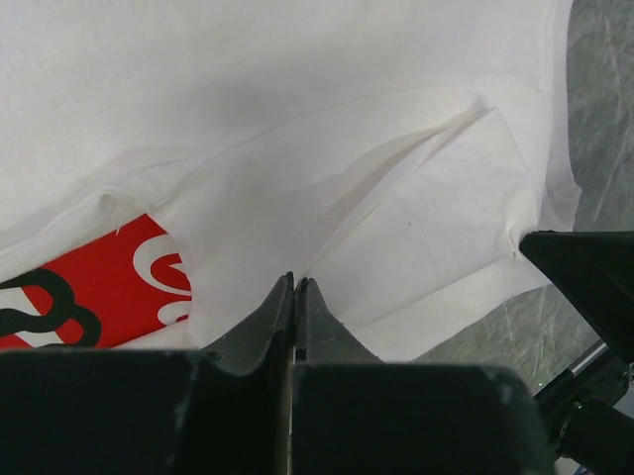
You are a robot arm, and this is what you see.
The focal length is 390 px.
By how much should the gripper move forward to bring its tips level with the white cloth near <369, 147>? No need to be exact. 9 cm
